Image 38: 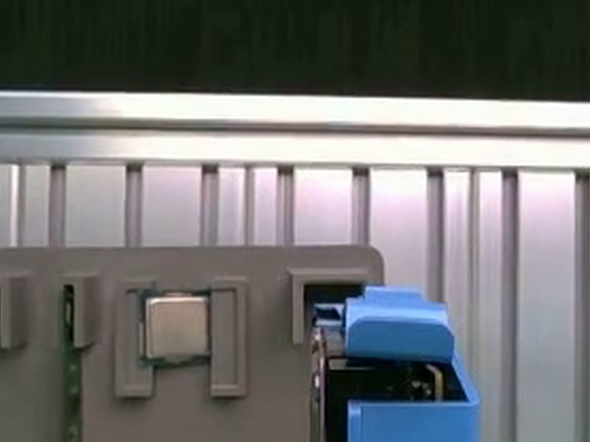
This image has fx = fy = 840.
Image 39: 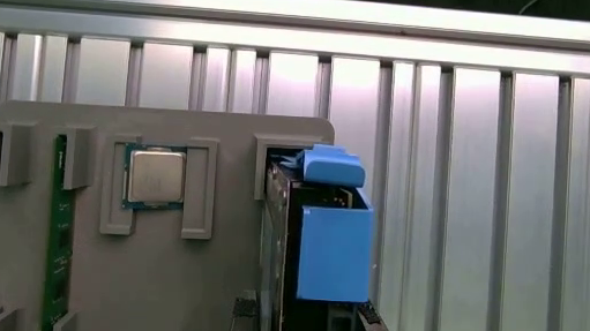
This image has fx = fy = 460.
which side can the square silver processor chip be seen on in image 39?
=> left
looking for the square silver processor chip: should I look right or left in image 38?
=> left
